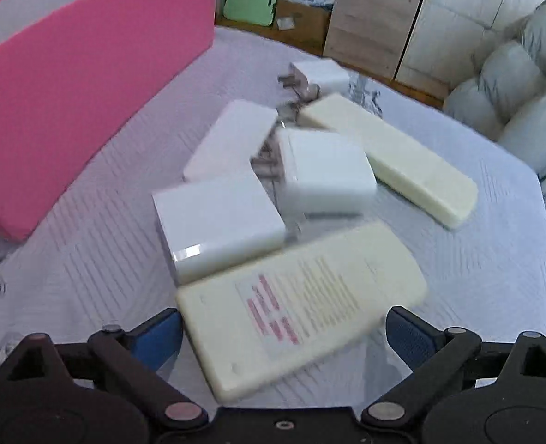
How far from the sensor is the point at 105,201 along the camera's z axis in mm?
196

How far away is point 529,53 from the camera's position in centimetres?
60.6

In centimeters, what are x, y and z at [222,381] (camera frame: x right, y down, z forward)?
(-2.1, 6.4, 12.7)

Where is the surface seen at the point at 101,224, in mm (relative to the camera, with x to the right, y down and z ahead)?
(-101, 1, 187)

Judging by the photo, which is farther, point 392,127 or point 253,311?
point 392,127

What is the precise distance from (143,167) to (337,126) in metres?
0.137

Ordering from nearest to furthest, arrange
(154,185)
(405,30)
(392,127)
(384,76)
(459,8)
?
(154,185), (392,127), (459,8), (405,30), (384,76)

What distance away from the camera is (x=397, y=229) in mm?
212

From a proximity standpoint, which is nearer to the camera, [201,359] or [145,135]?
[201,359]

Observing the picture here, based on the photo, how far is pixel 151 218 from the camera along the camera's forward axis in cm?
19.5

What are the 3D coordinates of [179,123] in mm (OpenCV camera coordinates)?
(-71, -75, 247)

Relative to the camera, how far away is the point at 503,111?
69.5 centimetres

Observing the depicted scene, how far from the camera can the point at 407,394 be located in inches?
2.38

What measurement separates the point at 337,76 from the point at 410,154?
9.4cm

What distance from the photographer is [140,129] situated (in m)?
0.238

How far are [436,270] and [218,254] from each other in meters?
0.132

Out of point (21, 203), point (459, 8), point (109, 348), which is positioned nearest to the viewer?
point (109, 348)

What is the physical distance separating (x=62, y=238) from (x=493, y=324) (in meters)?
0.265

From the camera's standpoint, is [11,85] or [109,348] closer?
[109,348]

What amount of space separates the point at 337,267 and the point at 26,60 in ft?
0.620

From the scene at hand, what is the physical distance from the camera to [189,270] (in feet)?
0.511

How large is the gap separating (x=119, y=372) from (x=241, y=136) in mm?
192

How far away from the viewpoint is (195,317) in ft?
0.463
